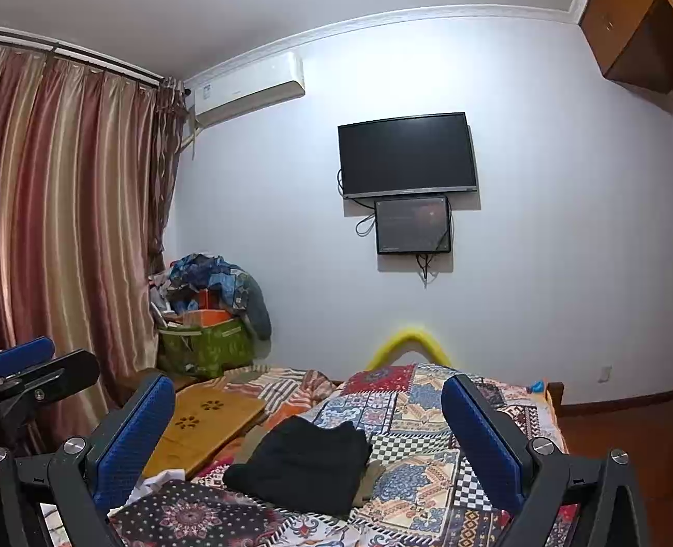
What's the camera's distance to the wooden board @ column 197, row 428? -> The scene depth at the wooden board @ column 197, row 428 is 2.7 ft.
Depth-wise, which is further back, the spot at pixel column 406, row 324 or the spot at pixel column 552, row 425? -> Comparing how far the spot at pixel column 406, row 324 and the spot at pixel column 552, row 425 are from the camera, the farther is the spot at pixel column 406, row 324.
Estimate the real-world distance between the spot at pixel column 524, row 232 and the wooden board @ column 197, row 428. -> From the spot at pixel column 524, row 232 to the wooden board @ column 197, row 428 it is 5.7 ft.
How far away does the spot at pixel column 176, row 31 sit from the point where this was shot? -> The range from the camera to the spot at pixel column 176, row 31 is 4.9 ft.
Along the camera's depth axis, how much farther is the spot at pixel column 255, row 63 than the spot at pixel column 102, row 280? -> Relative to the spot at pixel column 102, row 280, the spot at pixel column 255, row 63 is further back by 1.0 ft.
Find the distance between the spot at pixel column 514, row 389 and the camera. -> The distance from the camera to the spot at pixel column 514, row 389 is 2.7 ft.
